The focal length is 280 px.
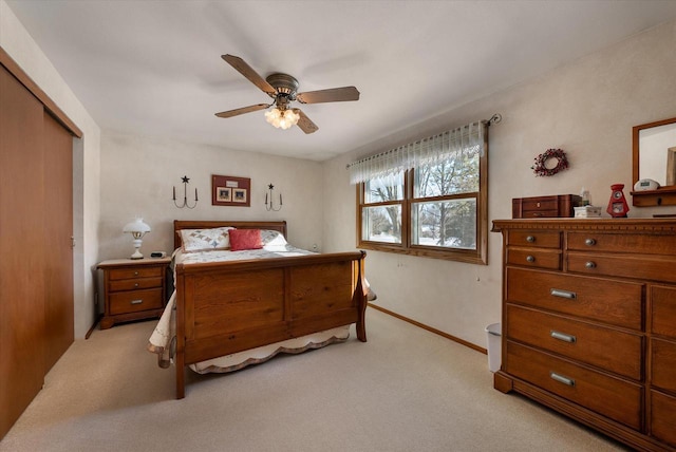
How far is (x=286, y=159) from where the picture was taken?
490 centimetres

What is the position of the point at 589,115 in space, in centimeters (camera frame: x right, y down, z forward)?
(177, -78, 197)

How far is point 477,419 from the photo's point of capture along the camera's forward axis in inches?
66.8

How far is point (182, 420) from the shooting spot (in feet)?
5.51

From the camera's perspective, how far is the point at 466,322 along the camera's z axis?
273 cm

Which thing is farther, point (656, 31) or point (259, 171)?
point (259, 171)

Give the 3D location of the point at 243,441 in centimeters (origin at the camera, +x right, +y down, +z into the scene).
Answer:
(-51, 117, 152)

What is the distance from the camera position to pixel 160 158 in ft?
12.8

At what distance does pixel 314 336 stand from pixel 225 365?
783 millimetres

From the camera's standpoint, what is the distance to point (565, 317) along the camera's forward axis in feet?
5.46

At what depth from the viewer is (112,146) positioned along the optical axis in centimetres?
362

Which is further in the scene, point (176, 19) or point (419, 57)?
point (419, 57)

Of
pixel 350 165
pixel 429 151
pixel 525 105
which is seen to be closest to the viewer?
pixel 525 105

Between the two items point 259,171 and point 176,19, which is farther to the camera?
point 259,171

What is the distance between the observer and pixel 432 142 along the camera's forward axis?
2980mm

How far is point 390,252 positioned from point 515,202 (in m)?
1.83

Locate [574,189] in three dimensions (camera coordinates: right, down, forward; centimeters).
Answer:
(173, -27, 206)

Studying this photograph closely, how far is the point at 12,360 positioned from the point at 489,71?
3.64 m

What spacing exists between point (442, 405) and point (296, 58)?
254 cm

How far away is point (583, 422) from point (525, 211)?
1291 millimetres

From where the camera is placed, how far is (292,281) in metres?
2.37

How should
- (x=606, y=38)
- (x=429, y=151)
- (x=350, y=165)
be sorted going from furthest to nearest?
(x=350, y=165), (x=429, y=151), (x=606, y=38)

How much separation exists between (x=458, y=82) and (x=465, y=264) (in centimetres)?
165
